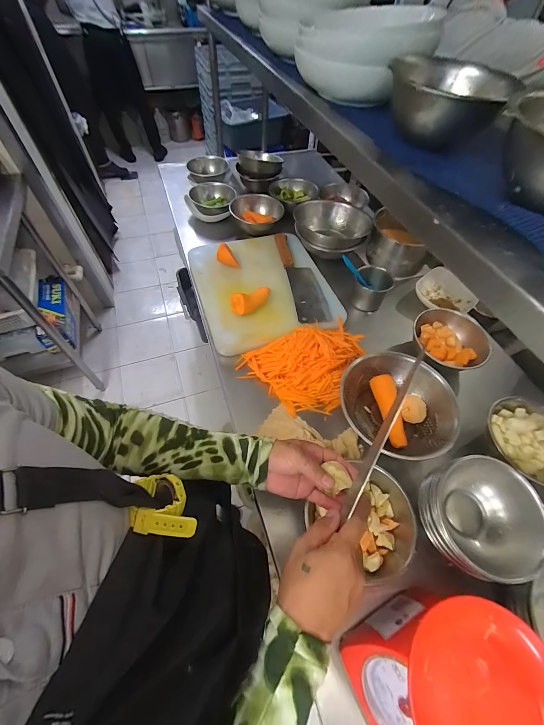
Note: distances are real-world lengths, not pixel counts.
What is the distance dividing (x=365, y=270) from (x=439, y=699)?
0.759 meters

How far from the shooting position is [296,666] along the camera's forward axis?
0.823ft

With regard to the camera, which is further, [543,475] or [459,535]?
[543,475]

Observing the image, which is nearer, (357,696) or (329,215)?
(357,696)

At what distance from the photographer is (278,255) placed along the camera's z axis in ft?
2.698

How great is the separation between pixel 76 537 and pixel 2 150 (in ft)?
5.099

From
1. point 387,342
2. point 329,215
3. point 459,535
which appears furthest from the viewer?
point 329,215

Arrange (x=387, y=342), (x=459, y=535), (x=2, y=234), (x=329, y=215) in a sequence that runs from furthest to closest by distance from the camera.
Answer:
(x=2, y=234), (x=329, y=215), (x=387, y=342), (x=459, y=535)

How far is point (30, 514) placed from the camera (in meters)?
0.184

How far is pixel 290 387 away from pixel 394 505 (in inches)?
11.35

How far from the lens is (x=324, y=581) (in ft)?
0.921

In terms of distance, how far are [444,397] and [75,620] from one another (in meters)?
0.633

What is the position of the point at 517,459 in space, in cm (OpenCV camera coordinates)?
(48.1, 19.0, 57.3)

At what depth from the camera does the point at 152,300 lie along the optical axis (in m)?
1.898

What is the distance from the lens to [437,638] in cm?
31.7

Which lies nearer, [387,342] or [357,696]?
[357,696]

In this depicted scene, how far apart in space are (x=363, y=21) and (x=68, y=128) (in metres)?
2.198

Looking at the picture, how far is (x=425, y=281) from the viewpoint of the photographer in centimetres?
84.7

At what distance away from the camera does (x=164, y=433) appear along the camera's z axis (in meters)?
0.415

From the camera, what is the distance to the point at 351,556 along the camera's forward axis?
0.293 metres

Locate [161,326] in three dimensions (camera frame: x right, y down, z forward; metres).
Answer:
(-0.665, -0.215, 1.760)

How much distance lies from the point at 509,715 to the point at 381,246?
2.831 ft

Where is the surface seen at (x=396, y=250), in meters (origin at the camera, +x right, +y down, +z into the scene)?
(0.349, -0.312, 0.819)
